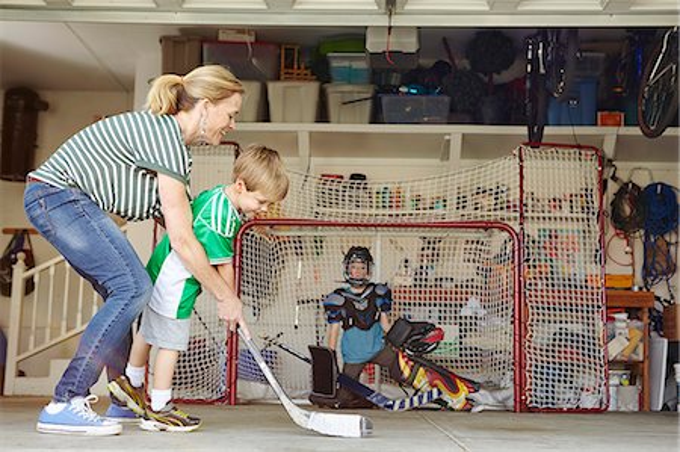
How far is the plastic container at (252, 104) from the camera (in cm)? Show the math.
Opposite edges: (252, 80), (249, 122)
True size ≈ 31.8 cm
Size in pixels = √((252 - 249)² + (122 - 80)²) = 42 px
Focal length ≈ 870 px
Distance from the camera = focal length · true size / size in pixels = 870 · 31.8 / 42 = 658.7 cm
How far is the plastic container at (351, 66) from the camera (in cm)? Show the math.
Opposite edges: (328, 69), (370, 69)
True size ≈ 31.2 cm
Size in pixels = 370 - 328 = 42 px
Distance from the camera = focal length · true size / size in pixels = 870 · 31.2 / 42 = 646.3 cm
